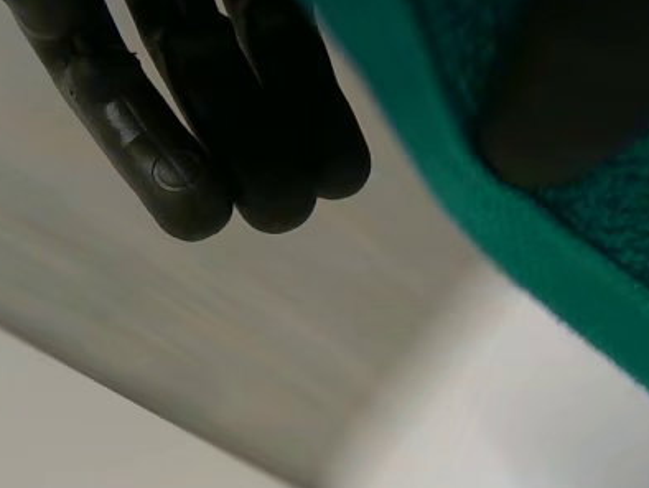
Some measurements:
Estimate how far from the lens the spot at pixel x=205, y=328 is. (Unit: inches) Just the number. 25.1
Determine whether the spot at pixel x=284, y=236 is positioned at a distance of less than 18 inches from the camera. Nope.
What's the depth to the spot at pixel x=326, y=274? (Unit: inches) Just the number. 25.3
Say the depth of the spot at pixel x=111, y=187. (Unit: inches) Just the number. 22.7
The spot at pixel x=84, y=286 and the spot at pixel x=177, y=345: distance? (Unit: inches) Just the number. 4.1
What's the camera's distance to the spot at pixel x=208, y=289? (Unit: inches) Just the number. 24.6
Distance from camera to the spot at pixel x=84, y=286: does it exceed 60 inches? Nope.
How far into the scene is the spot at pixel x=177, y=345, counting from the camera? (Unit: inches) Just the number. 25.1
